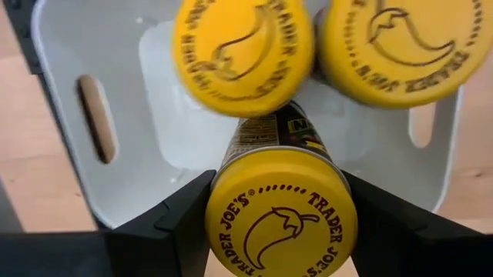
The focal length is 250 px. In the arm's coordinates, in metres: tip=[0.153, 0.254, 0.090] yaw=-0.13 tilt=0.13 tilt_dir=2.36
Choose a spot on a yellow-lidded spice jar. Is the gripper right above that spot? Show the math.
Yellow-lidded spice jar: at (281, 211)
Where the gripper would land: (271, 184)
Gap right in the image ≈ 0.003 m
Gap up in the image ≈ 0.007 m, ignoring height (the point only appears below the landing spot because of the viewpoint)
Image right, in the arm's axes = (cos(yaw), sin(yaw)) = (cos(-0.13), sin(-0.13)) = (0.992, -0.130)
Image up, in the arm's axes = (-sin(yaw), cos(yaw)) = (0.130, 0.992)
Move = gap right × image right + gap up × image up = 0.003 × (0.992, -0.130) + 0.007 × (0.130, 0.992) = (0.004, 0.007) m
Target = tip + move = (0.153, 0.254) + (0.004, 0.007) = (0.157, 0.261) m
Distance to move = √(0.004² + 0.007²) = 0.008 m
Lined up (within 0.02 m)? 0.008 < 0.02, so yes
